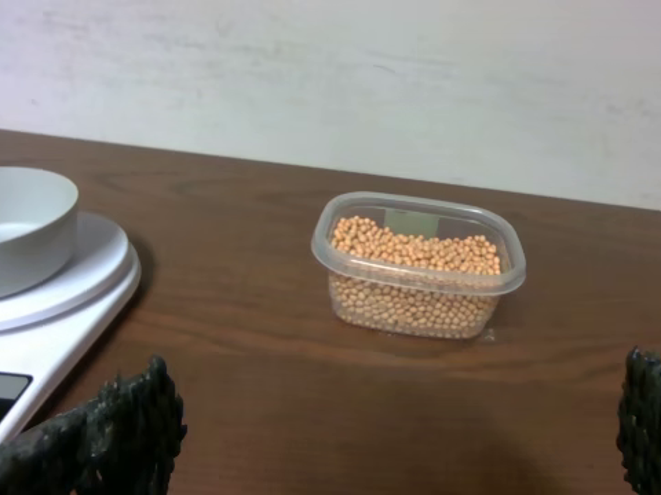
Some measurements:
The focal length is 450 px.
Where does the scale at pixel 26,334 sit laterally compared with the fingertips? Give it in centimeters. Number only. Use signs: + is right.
-22.9
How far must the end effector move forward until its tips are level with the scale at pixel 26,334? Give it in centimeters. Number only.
15.6
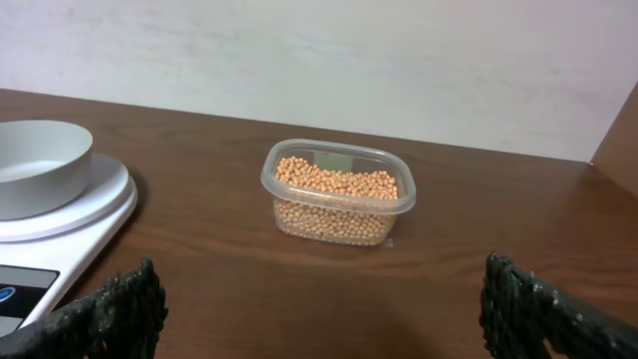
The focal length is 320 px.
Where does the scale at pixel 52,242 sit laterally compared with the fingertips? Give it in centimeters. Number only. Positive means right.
-22.9
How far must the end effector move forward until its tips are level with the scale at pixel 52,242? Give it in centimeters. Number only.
15.5
